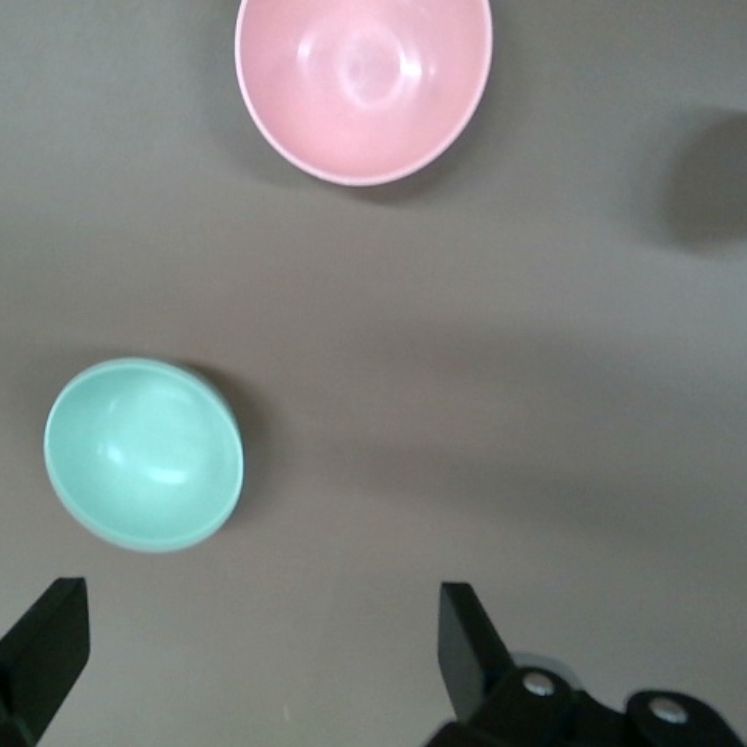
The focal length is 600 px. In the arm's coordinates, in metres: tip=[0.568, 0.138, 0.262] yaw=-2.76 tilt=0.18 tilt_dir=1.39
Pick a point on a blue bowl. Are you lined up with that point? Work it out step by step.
Blue bowl: at (143, 450)
Where the gripper would land: (325, 360)
Offset right in the image ≈ -0.136 m
Offset up in the image ≈ -0.069 m
Image right, in the arm's axes = (cos(yaw), sin(yaw)) = (cos(-2.76), sin(-2.76)) = (-0.928, -0.372)
Image up, in the arm's axes = (-sin(yaw), cos(yaw)) = (0.372, -0.928)
Move = offset right × image right + offset up × image up = -0.136 × (-0.928, -0.372) + (-0.069) × (0.372, -0.928) = (0.101, 0.115) m
New position = tip + move = (0.568, 0.138) + (0.101, 0.115) = (0.669, 0.253) m
Distance to move = √(0.101² + 0.115²) = 0.153 m
Lined up (within 0.02 m)? 0.153 ≥ 0.02, so no
